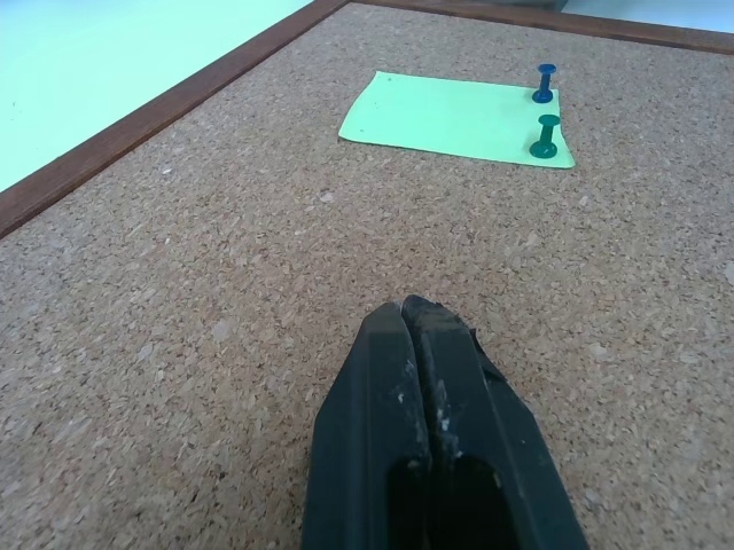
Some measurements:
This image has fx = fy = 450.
The camera sees the green note at (453, 118) at a depth of 16.7 centimeters.
The nearer to the camera, of the point at (135, 511) and the point at (502, 147), is the point at (135, 511).
Between the point at (576, 171) and the point at (132, 279), the more distant from the lens is the point at (576, 171).
In camera coordinates, the point at (205, 125) has a depth of 17.1 centimeters.
The depth of the point at (188, 252) is 12.6 centimeters.
In this image, the depth of the point at (651, 485) is roughly 8.2 centimeters.
The real-world distance between the green note at (453, 118) and the point at (576, 171) is approximately 4.9 centimeters.
In the real scene, the point at (188, 252) and the point at (502, 147) are separated by 10.7 centimeters, point to point.
